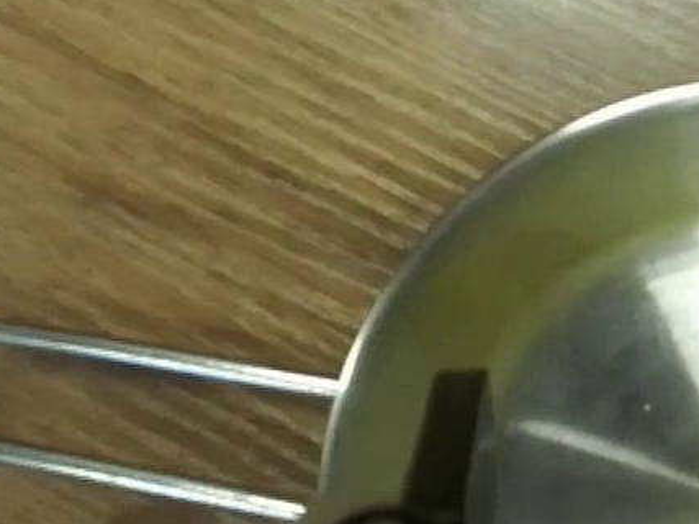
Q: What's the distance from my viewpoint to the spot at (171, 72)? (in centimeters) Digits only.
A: 21.8
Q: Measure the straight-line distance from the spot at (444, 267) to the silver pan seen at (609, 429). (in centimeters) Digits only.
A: 3.8
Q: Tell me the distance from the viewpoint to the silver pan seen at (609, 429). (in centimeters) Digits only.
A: 19.2
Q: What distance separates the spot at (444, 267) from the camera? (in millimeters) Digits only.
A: 188
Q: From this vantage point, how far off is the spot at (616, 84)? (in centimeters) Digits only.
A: 19.9
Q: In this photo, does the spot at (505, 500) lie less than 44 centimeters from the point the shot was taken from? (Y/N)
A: Y.
